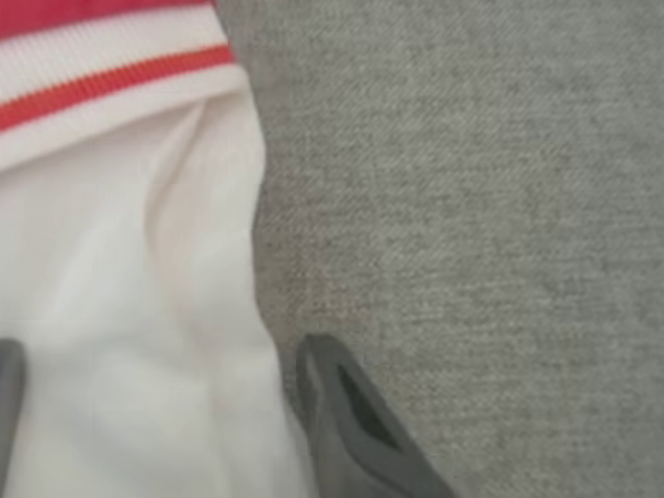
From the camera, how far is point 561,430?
0.10 m
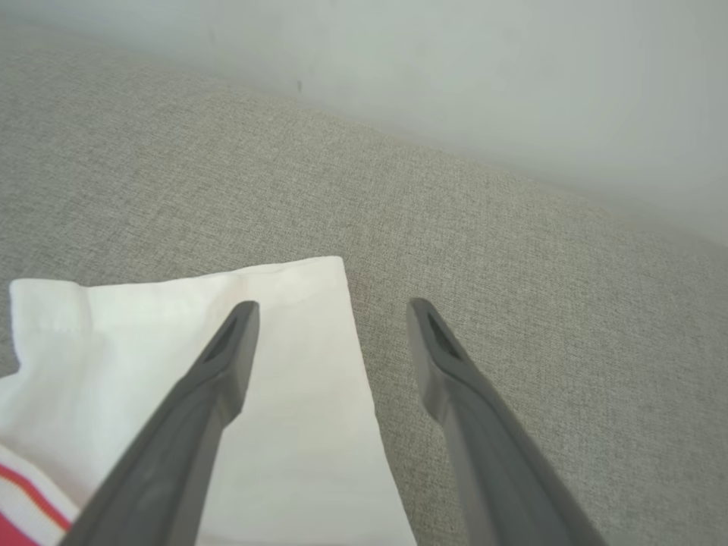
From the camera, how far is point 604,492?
0.13 m
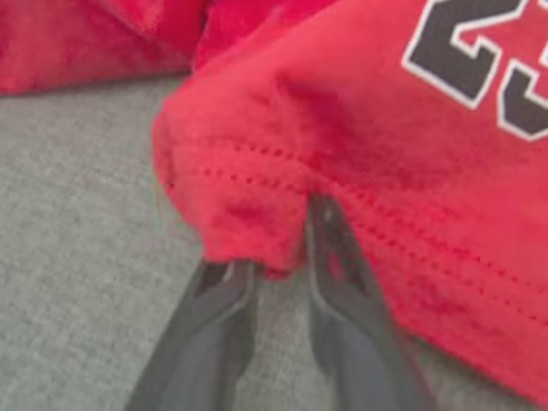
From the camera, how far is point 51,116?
0.15 m
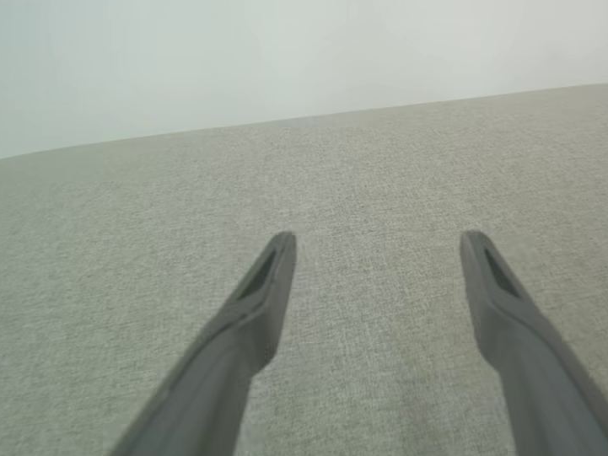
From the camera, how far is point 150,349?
0.19 m
